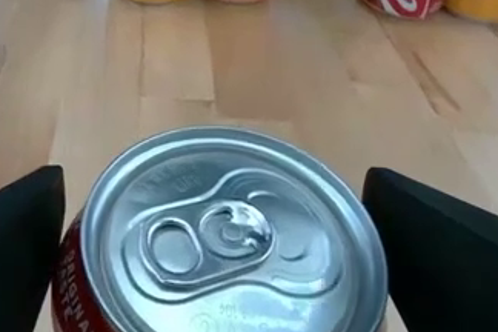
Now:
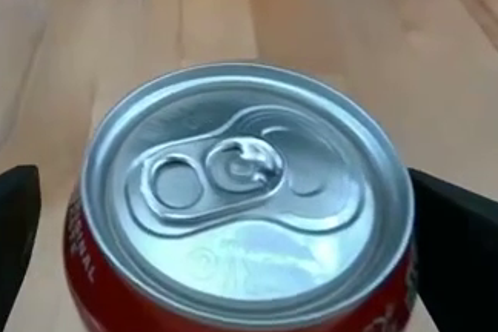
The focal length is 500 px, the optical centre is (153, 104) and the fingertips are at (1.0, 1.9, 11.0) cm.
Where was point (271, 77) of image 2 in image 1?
[255, 142]
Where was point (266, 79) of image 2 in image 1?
[250, 143]
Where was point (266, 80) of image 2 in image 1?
[250, 144]
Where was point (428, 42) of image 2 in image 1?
[371, 94]
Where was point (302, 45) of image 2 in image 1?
[256, 89]
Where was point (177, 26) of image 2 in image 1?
[139, 62]
